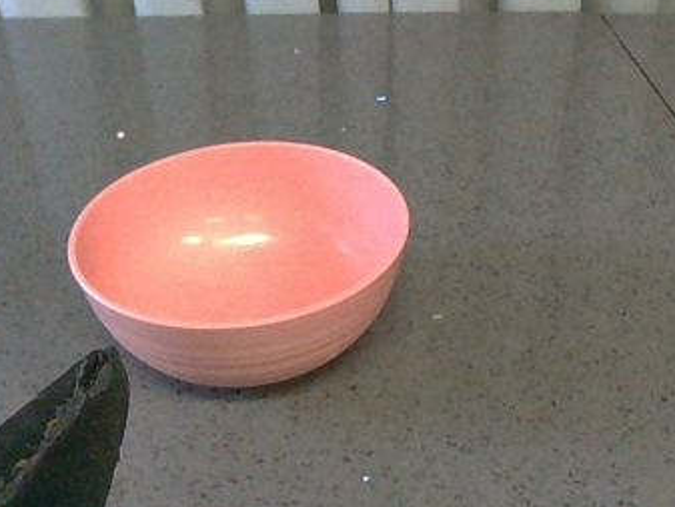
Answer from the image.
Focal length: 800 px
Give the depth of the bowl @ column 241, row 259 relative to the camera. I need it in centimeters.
Roughly 39.3 cm.
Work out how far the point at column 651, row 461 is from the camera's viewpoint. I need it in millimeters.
Approximately 288 mm.
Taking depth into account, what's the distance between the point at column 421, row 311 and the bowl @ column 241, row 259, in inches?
Close to 3.7 in.
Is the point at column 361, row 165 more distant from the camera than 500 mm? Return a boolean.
False
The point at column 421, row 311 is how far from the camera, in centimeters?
The camera is 36.4 cm from the point at column 421, row 311.
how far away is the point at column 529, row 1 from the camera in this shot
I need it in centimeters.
Approximately 69.7 cm.
